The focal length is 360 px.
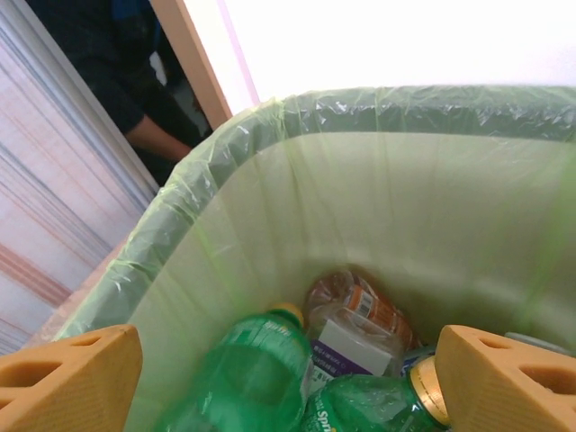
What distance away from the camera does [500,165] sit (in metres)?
0.19

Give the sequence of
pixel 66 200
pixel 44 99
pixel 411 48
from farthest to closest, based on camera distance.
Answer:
pixel 66 200, pixel 44 99, pixel 411 48

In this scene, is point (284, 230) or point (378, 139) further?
point (284, 230)

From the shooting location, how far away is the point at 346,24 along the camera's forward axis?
334mm

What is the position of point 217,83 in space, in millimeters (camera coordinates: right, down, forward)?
(-96, -182, 493)

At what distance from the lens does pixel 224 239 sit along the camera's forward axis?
0.21 meters

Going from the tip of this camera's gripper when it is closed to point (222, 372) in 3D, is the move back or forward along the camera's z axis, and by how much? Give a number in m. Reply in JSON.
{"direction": "forward", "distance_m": 0.096}

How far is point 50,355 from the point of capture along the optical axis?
73 millimetres

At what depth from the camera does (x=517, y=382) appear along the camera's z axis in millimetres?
63

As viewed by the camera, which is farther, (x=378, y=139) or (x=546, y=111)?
(x=378, y=139)

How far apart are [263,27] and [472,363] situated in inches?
15.62

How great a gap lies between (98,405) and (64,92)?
0.60 meters

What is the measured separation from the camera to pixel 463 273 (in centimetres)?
26.4

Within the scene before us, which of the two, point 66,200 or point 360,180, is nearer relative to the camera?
point 360,180

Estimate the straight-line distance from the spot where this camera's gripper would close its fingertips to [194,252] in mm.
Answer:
113

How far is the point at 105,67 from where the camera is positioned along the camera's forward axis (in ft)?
2.10

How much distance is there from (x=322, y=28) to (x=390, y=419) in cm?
33.6

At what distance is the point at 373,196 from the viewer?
0.24 m

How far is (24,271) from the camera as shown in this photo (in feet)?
1.91

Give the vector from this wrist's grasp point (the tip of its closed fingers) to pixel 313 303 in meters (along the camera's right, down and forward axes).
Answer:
(0.022, 0.040, 0.198)

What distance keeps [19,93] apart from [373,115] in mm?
544

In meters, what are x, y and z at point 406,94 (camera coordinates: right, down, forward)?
(0.065, -0.064, 0.190)

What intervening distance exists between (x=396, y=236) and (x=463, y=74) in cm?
16.5

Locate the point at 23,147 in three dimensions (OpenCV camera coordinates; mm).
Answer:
(-396, -101, 530)

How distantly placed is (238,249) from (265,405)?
8.9 cm

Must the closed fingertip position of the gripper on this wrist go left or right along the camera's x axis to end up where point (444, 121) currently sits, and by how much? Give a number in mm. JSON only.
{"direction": "right", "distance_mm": 83}

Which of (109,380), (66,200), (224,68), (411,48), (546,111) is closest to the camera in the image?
(109,380)
